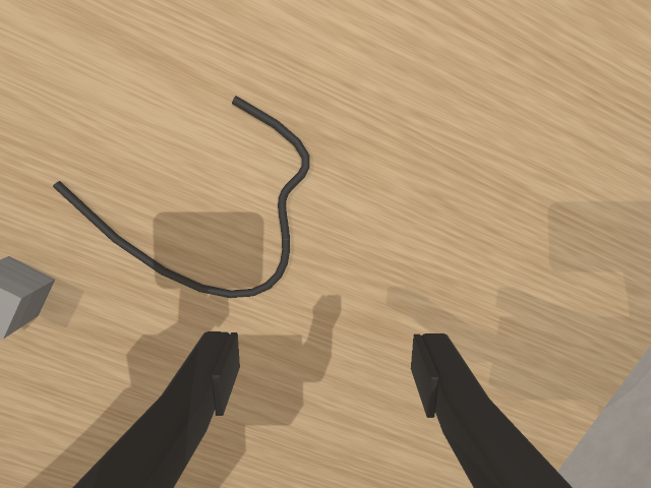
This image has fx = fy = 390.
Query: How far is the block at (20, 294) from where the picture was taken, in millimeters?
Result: Estimated at 228 millimeters.
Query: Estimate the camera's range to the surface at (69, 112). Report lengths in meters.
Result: Somewhere near 0.228 meters.
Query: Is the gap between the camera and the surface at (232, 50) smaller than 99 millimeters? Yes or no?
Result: no
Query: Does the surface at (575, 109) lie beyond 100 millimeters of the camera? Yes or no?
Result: yes
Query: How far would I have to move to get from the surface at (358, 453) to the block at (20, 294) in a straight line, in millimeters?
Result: Just about 250 millimeters.
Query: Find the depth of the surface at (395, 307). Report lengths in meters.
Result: The camera is 0.266 meters from the surface at (395, 307).
